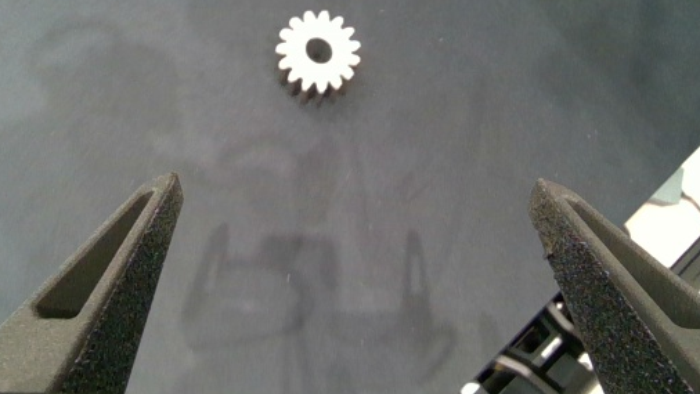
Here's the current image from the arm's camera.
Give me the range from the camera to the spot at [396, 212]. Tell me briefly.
Depth: 0.260 m.
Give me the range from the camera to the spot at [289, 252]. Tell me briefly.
Depth: 0.245 m.
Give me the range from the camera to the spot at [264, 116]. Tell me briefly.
Depth: 0.249 m.
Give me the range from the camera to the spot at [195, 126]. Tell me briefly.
Depth: 0.240 m.
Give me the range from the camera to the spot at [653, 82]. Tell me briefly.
Depth: 0.304 m.
